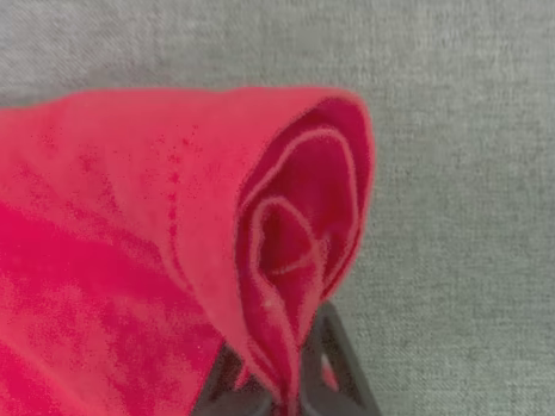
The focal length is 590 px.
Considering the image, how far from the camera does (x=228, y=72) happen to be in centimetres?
16.2

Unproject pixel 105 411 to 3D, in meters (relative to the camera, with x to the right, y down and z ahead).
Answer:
(-0.043, 0.052, 0.148)

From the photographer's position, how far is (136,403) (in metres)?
0.15

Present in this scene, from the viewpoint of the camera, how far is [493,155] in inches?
6.24

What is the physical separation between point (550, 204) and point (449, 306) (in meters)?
0.04

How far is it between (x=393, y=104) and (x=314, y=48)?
2.6cm

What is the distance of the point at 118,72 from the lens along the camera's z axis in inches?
6.45

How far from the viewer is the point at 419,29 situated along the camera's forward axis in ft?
0.52

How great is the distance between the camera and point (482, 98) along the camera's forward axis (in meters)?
0.16

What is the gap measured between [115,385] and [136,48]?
9.1cm

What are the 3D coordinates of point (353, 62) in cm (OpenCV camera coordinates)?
(2.1, -3.9, 16.0)

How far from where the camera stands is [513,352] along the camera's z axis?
159mm

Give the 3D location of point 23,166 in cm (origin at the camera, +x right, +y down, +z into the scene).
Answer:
(-6.3, -1.0, 14.5)

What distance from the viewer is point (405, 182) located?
0.16m

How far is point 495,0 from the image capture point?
0.16m
